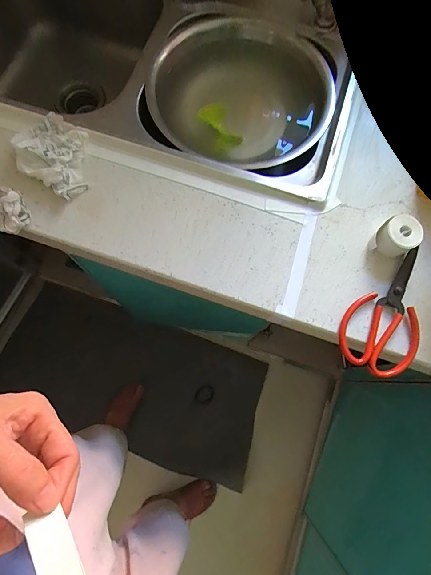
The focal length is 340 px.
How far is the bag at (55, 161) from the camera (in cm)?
48.3
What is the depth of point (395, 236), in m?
0.440
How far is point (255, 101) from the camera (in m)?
0.536
